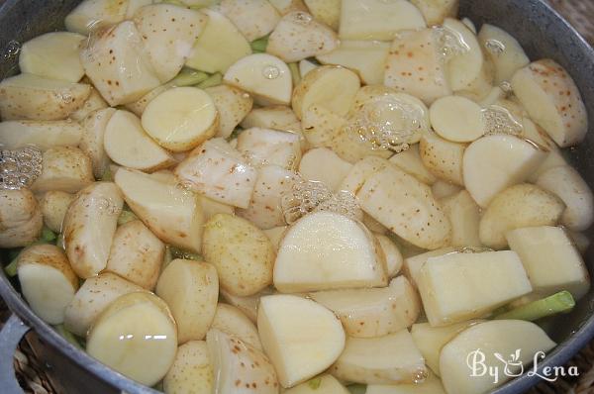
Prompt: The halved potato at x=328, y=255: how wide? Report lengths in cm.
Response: The halved potato at x=328, y=255: about 4.9 cm.

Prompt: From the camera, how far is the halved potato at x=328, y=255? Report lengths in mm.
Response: 451 mm from the camera.

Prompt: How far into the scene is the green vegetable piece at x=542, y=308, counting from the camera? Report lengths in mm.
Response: Around 447 mm.

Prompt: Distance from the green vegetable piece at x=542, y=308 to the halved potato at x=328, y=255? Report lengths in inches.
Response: ~3.9 in

